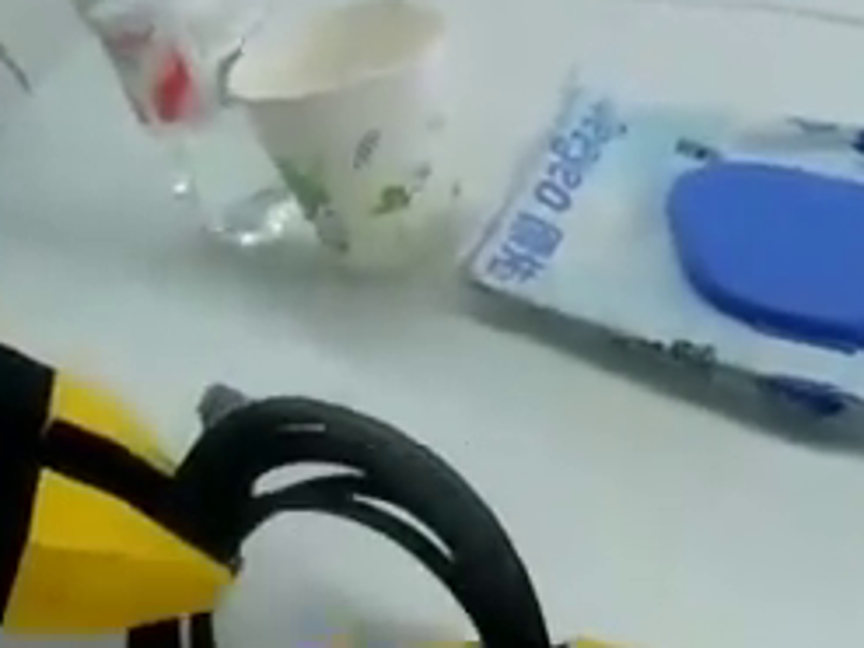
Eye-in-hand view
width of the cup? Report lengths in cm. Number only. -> 5.8
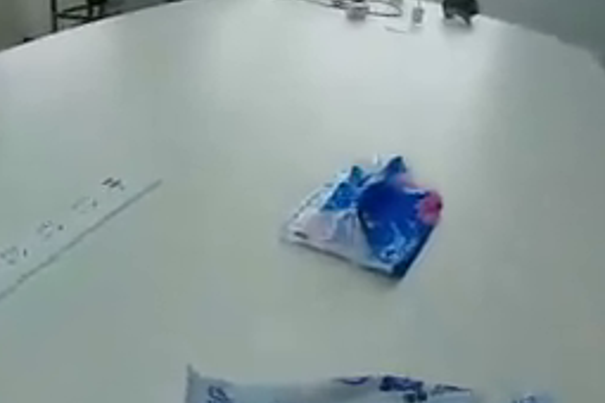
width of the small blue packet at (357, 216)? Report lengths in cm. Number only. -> 11.2
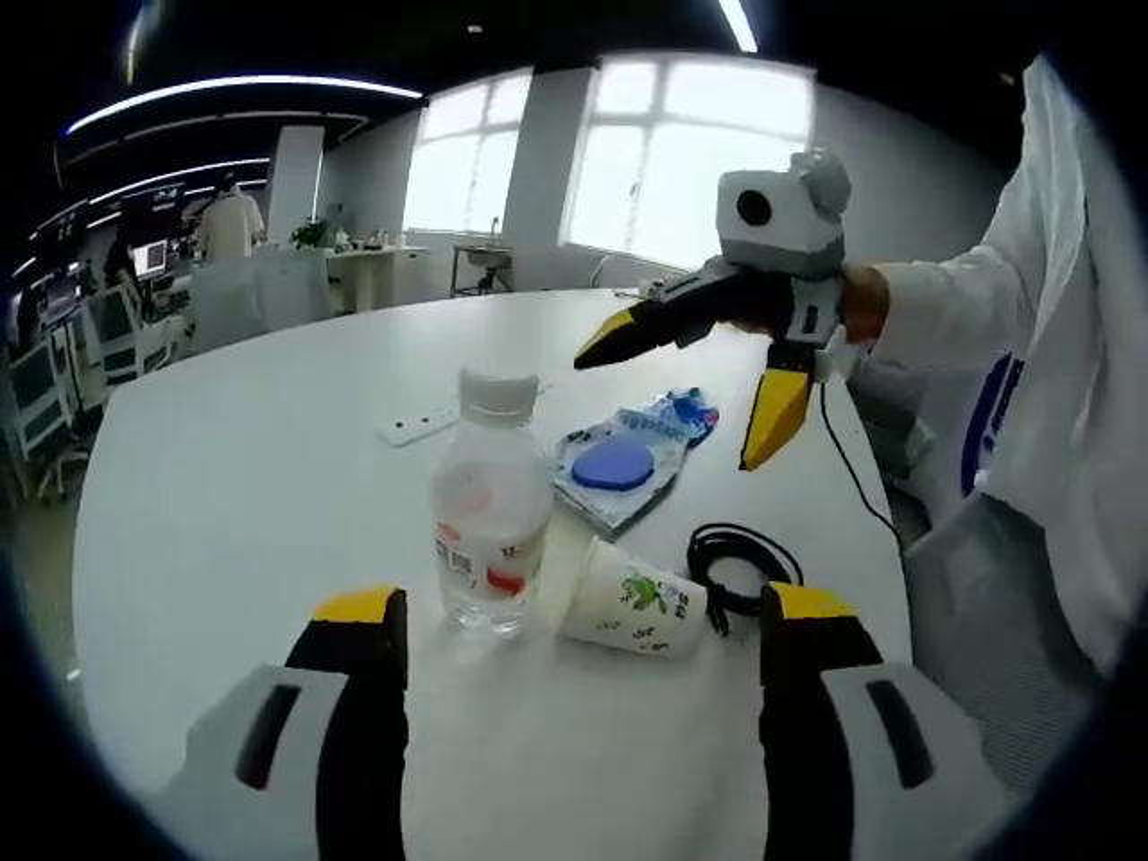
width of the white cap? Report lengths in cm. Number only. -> 2.0
